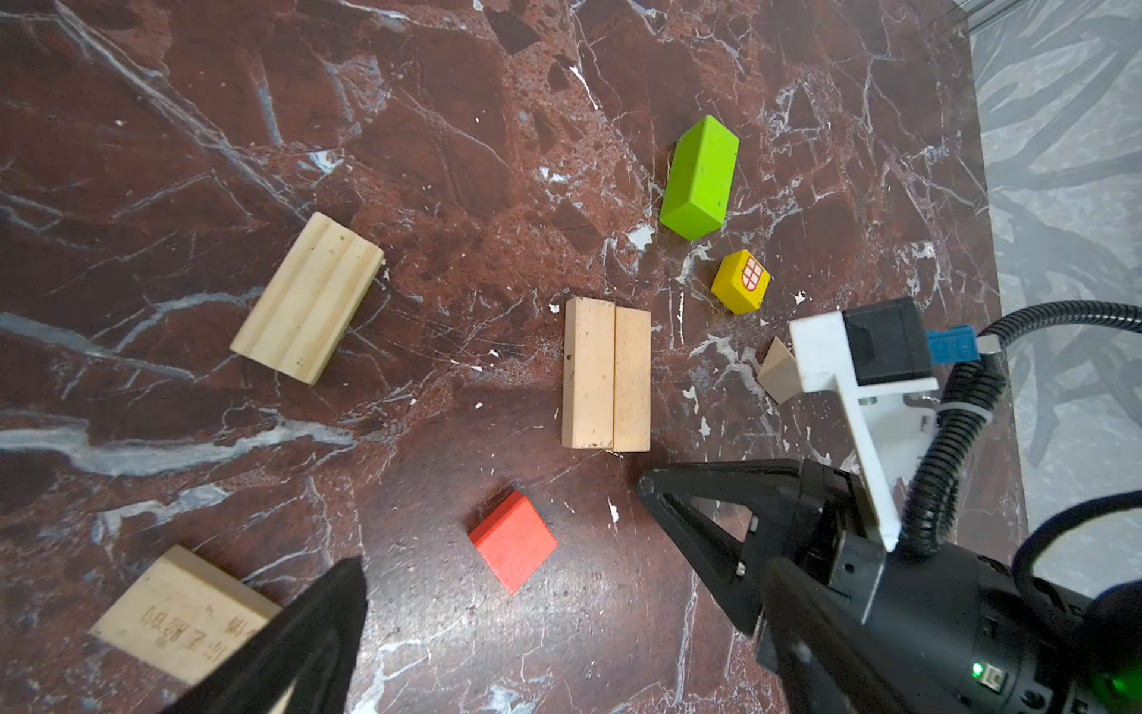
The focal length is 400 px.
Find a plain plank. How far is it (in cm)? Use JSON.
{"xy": [632, 321], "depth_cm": 23.0}
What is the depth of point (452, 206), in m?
0.204
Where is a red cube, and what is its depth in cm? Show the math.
Position in the image: (513, 539)
Endpoints: (490, 516), (538, 568)
Size in pixels = √((538 − 490)² + (568 − 516)²) = 71 px
Actual size ≈ 3.3 cm
Depth = focal length × actual size / size in pixels = 400 × 3.3 / 71 = 18.6 cm
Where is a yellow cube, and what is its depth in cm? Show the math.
Position in the image: (743, 278)
Endpoints: (721, 262), (761, 304)
Size in pixels = √((761 − 721)² + (304 − 262)²) = 58 px
Actual size ≈ 3.8 cm
Depth = focal length × actual size / size in pixels = 400 × 3.8 / 58 = 26.2 cm
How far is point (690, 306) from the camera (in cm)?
27.1
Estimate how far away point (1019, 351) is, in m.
0.526
